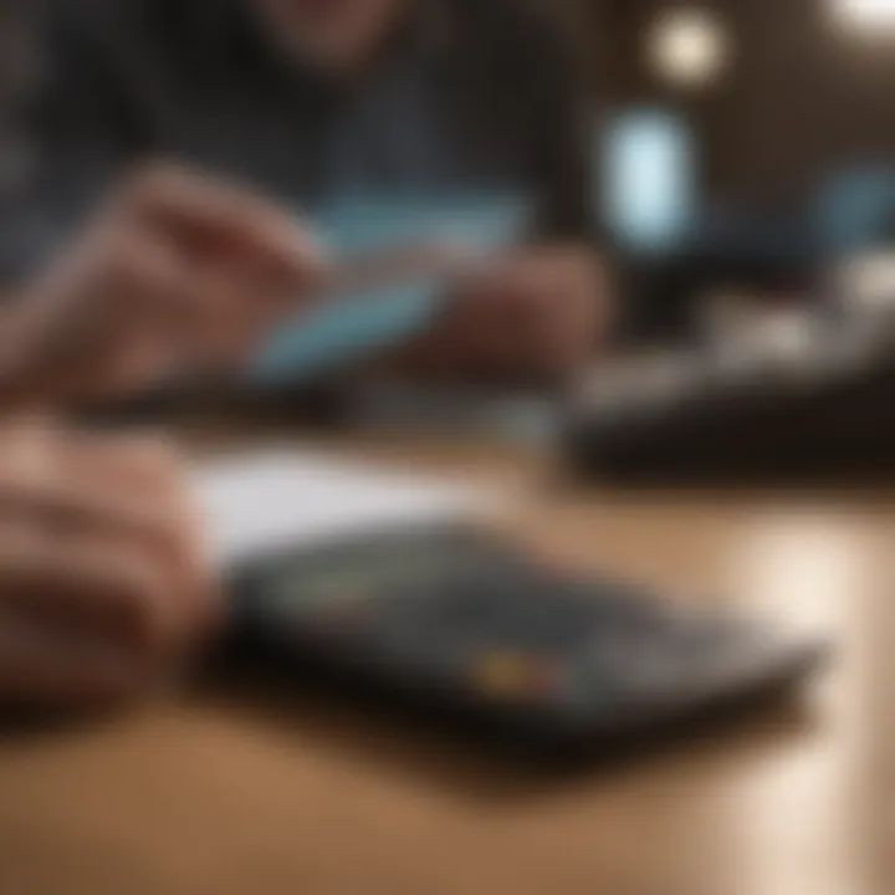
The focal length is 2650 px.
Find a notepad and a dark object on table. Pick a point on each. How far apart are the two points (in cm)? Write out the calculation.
Notepad: pixel (317, 501), depth: about 84.8 cm
Dark object on table: pixel (499, 643), depth: about 69.1 cm
Difference across the image: about 6.5 cm
Depth difference = 84.8 - 69.1 = 15.7 cm
Total distance = sqrt(difference across the image^2 + depth difference^2) = sqrt(6.5^2 + 15.7^2) = 17.0 cm
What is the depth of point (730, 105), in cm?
115.2
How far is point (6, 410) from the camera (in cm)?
81.7
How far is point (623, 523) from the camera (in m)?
0.864
